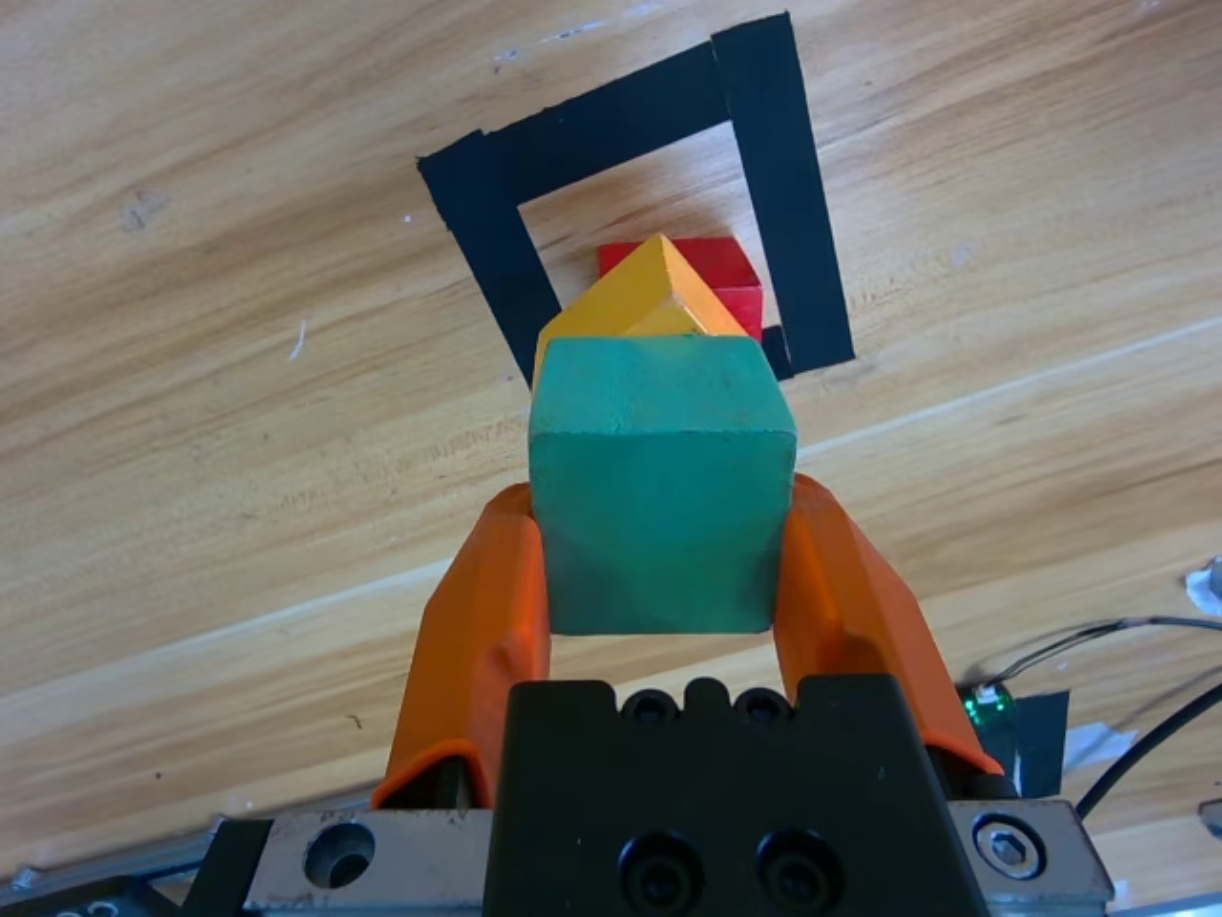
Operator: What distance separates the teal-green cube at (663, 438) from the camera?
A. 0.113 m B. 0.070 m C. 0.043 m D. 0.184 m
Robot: A.
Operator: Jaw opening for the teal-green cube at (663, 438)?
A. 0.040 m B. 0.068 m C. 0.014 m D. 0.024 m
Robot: A.
